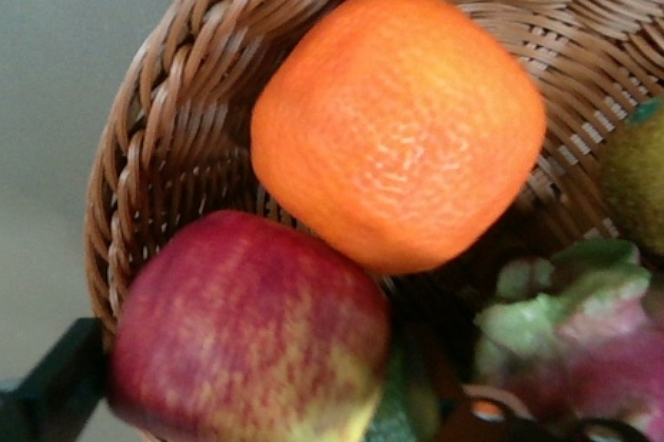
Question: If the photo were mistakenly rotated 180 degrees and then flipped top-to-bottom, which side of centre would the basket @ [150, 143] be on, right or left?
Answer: Right.

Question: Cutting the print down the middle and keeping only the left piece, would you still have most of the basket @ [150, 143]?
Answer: Yes.

